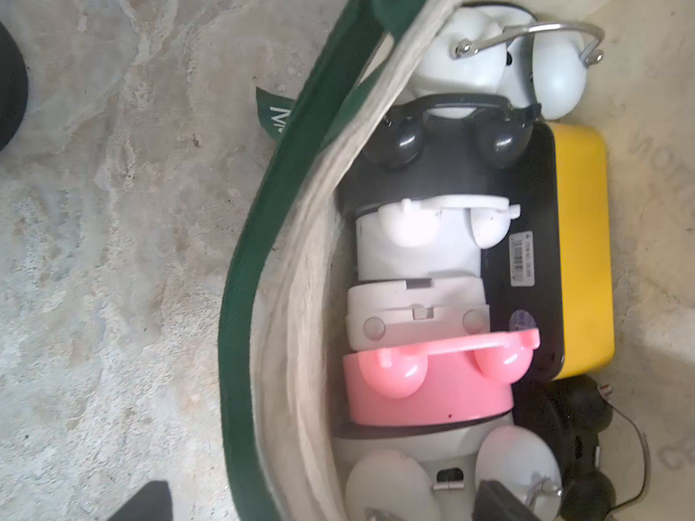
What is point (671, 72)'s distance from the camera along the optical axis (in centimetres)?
21.6

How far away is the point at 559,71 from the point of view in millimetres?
227

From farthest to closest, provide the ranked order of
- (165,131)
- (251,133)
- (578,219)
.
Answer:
(251,133) → (165,131) → (578,219)

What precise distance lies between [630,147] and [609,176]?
17mm

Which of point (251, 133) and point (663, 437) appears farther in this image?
point (251, 133)

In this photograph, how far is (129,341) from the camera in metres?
0.247

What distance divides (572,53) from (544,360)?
0.546 ft

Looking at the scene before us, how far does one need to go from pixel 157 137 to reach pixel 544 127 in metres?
0.246

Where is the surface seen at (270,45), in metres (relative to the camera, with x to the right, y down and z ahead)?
(-0.060, -0.151, 0.289)

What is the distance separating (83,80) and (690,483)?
1.389ft

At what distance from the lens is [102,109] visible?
247mm

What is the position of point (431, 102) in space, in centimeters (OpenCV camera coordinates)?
(4.3, -7.7, 20.4)

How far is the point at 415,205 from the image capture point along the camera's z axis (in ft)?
0.691

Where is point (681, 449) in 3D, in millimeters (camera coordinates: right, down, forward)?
(182, 98, 214)

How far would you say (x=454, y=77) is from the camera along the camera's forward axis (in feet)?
0.678

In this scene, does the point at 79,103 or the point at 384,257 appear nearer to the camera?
the point at 384,257

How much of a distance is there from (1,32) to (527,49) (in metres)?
0.311

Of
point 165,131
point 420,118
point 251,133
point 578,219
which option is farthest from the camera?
point 251,133

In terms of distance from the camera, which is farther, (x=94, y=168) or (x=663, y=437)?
(x=94, y=168)

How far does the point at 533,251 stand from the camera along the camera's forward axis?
0.227 metres

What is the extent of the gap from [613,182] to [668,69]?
0.058m

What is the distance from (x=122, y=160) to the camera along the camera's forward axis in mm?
250

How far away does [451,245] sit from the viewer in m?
0.220
